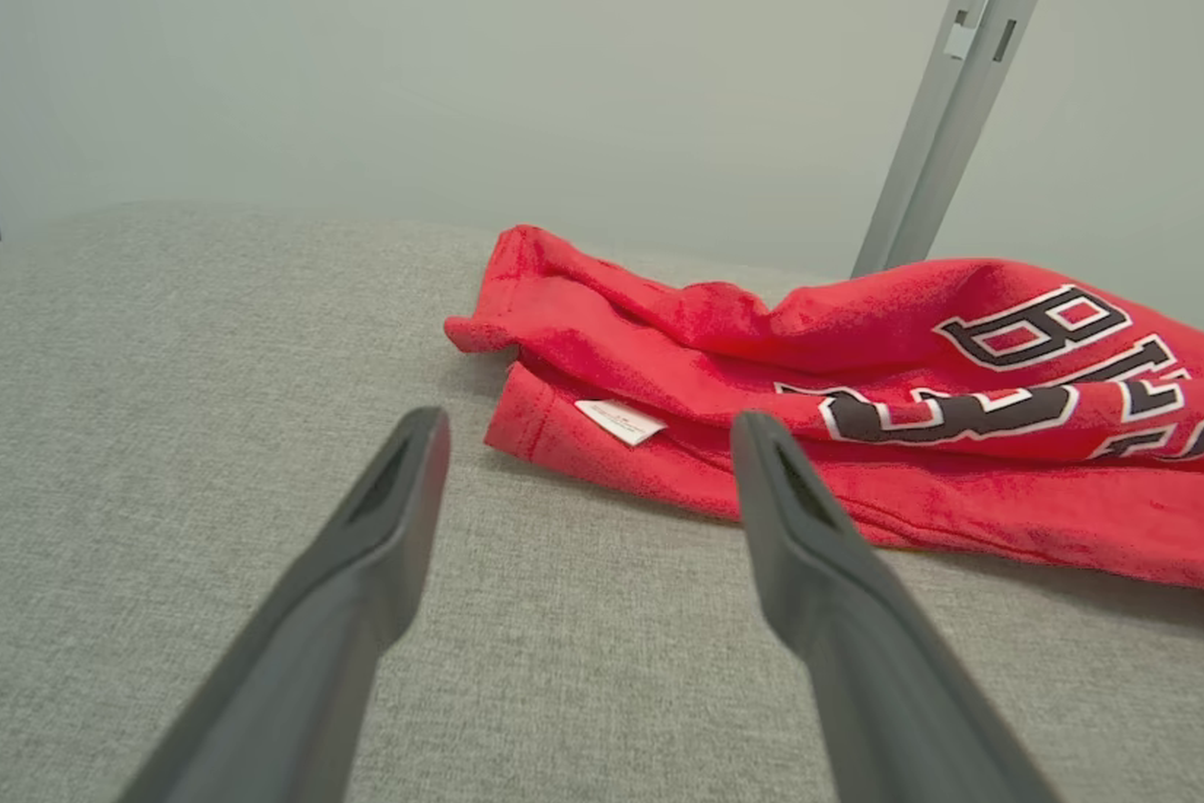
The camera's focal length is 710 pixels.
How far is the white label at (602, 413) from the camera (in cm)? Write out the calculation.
True size: about 2.9 cm
Endpoints: (576, 402), (650, 436)
Apparent size = sqrt((650 - 576)^2 + (436 - 402)^2) = 81 px
Depth = focal length * true size / apparent size = 710 * 2.9 / 81 = 25.4 cm
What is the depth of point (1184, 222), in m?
0.688
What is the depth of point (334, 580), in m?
0.075
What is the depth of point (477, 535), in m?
0.231
